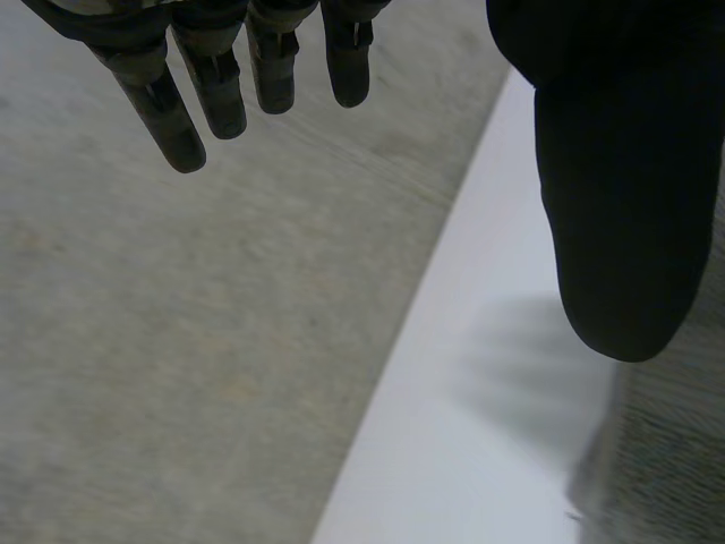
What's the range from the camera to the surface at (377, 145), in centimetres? 55 cm.
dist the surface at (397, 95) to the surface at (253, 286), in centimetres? 30 cm.
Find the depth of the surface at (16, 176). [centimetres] 45 cm.
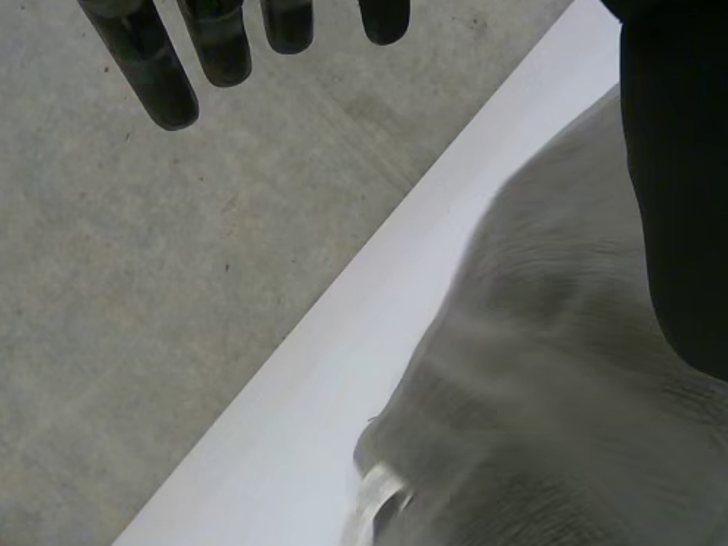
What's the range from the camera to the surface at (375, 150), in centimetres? 68 cm.
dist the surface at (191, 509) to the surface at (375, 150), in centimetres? 42 cm.
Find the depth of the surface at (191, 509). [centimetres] 51 cm.
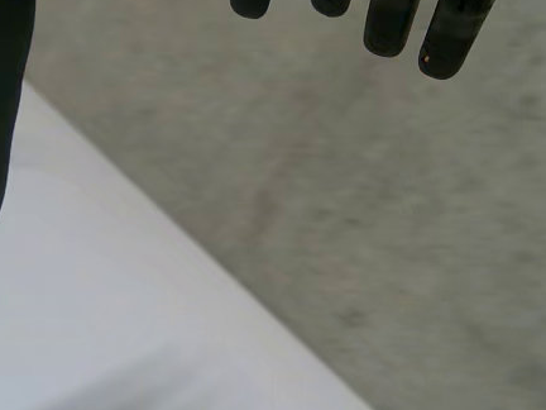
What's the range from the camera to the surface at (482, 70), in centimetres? 60 cm.
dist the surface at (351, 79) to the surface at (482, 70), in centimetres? 15 cm.
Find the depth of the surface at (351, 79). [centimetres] 65 cm.
